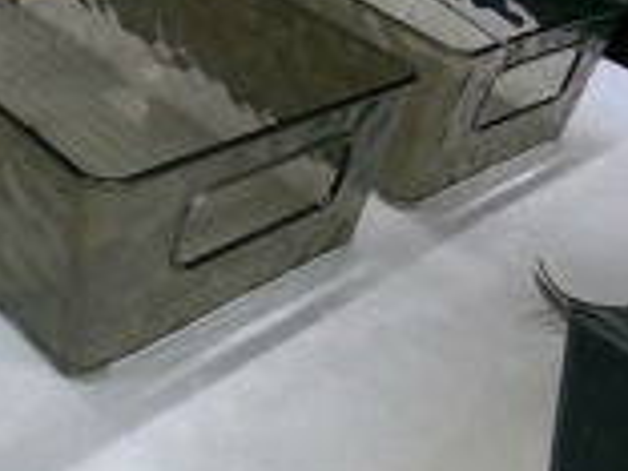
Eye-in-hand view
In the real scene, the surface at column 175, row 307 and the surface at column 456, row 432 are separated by 10.3 centimetres, point to point.
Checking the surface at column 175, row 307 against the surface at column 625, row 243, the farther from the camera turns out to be the surface at column 625, row 243.
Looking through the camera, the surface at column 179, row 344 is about 29.6 centimetres away.
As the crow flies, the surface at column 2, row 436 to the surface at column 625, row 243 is 30.2 centimetres.
